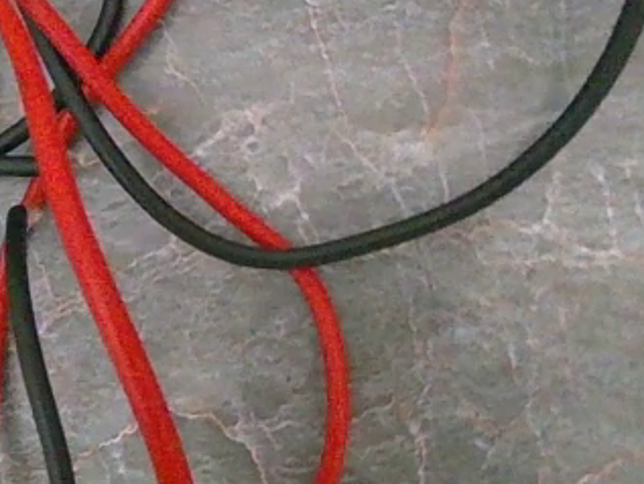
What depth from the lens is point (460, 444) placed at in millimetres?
121

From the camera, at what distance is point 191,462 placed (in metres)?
0.124

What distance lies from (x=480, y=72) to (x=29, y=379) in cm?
8.0

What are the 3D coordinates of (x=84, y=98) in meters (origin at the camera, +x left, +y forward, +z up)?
(0.035, 0.112, 0.021)

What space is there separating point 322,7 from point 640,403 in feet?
0.243

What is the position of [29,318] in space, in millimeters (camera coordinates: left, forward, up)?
(44, 114, -11)

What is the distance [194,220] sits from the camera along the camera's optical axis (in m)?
0.124

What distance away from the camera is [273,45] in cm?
12.3

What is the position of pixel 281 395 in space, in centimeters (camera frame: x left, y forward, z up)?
(0.6, 12.3, -2.4)

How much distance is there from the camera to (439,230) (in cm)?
12.2

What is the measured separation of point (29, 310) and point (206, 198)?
32mm

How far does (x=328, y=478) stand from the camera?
12.0 centimetres

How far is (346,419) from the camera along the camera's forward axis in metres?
0.120

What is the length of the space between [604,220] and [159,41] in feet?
0.236

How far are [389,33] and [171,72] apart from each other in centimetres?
3.4

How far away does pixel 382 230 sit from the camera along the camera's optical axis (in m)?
0.118

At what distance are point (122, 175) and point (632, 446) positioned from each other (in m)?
0.083

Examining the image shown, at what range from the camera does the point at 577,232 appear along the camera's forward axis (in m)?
0.121
